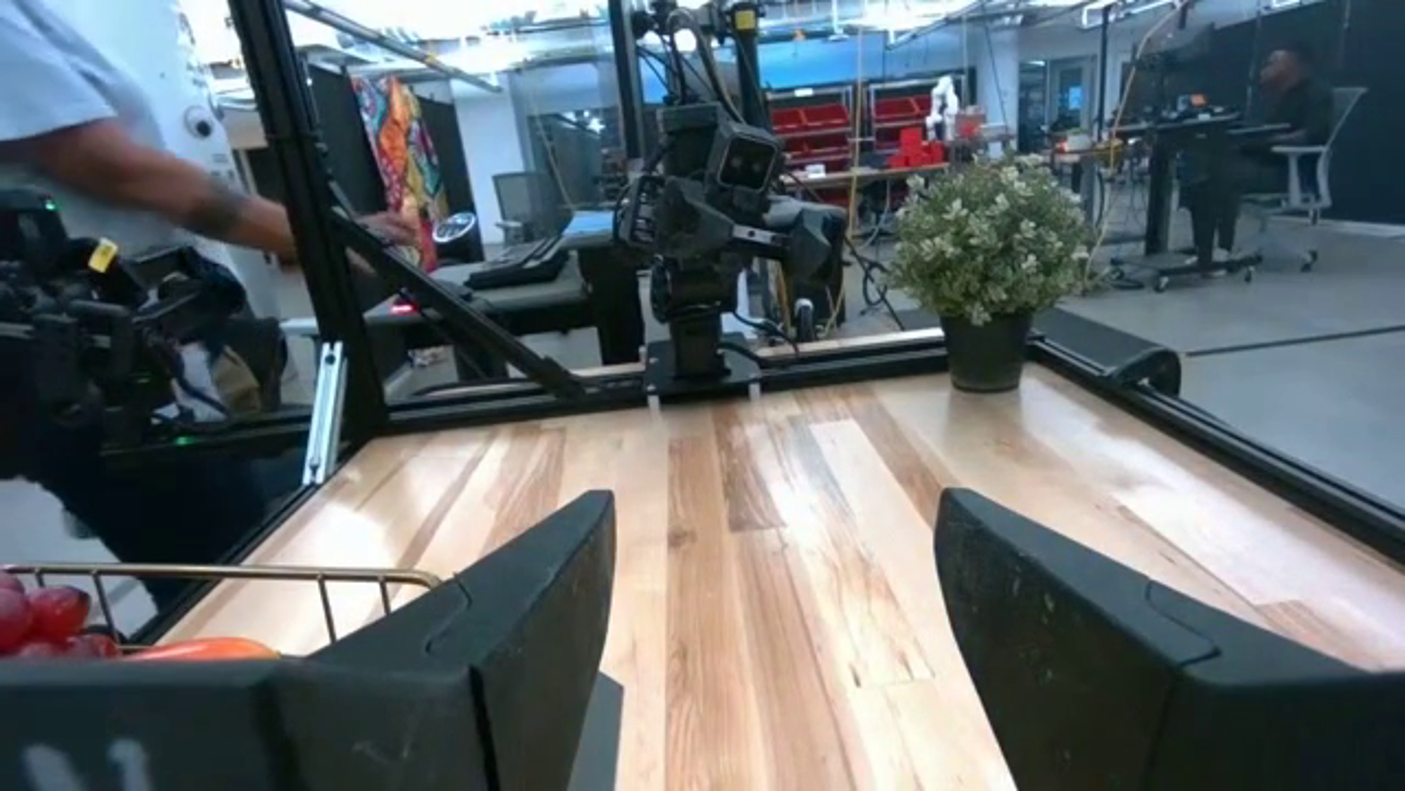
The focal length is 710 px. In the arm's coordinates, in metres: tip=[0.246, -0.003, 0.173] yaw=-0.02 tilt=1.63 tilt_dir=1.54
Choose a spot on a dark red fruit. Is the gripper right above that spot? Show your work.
Dark red fruit: at (16, 616)
Going straight down, the gripper lands: below the image
Error right in the image ≈ -0.257 m
Error up in the image ≈ 0.111 m
Image right, in the arm's axes = (cos(yaw), sin(yaw)) = (cos(-0.02), sin(-0.02)) = (1.000, -0.020)
Image up, in the arm's axes = (-sin(yaw), cos(yaw)) = (0.020, 1.000)
Move = error right × image right + error up × image up = -0.257 × (1.000, -0.020) + 0.111 × (0.020, 1.000) = (-0.255, 0.116) m
Goal = tip + move = (0.246, -0.003) + (-0.255, 0.116) = (-0.009, 0.113) m
Distance to move = √((-0.255)² + 0.116²) = 0.280 m
Lined up (within 0.02 m)? 0.280 ≥ 0.02, so no
